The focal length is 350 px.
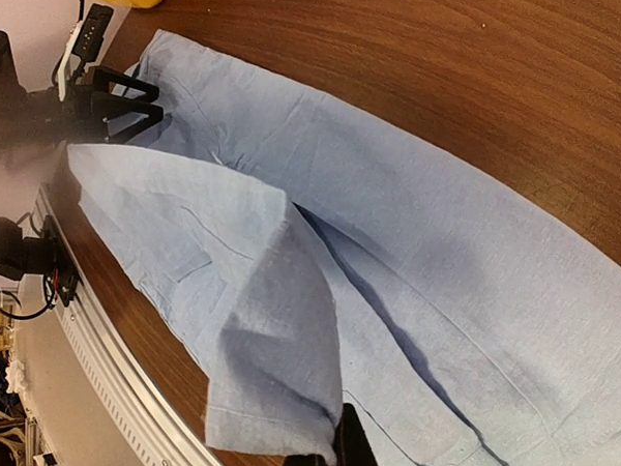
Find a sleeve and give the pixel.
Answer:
(271,339)

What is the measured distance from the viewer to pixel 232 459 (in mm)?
290

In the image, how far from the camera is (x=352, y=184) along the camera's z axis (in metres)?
0.247

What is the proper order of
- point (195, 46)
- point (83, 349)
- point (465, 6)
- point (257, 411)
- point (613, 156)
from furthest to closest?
point (83, 349), point (195, 46), point (465, 6), point (613, 156), point (257, 411)

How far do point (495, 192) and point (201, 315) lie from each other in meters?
0.258

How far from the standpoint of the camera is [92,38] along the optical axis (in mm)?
246

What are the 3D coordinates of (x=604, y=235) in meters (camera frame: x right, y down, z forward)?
(0.187, 0.002, 0.169)

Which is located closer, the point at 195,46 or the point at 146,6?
the point at 195,46

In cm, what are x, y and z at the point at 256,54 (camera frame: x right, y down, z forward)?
(-5.6, -18.1, 32.4)

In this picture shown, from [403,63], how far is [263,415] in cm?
26.1

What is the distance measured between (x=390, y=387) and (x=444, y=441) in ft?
0.179

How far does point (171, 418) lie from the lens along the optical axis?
0.333 meters

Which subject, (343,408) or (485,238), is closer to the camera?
(343,408)

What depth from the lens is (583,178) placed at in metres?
0.179

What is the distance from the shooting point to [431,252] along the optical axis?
0.218 meters

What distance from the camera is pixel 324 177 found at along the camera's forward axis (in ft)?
0.845

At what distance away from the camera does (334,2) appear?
285mm

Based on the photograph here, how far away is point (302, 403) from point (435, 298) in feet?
0.514
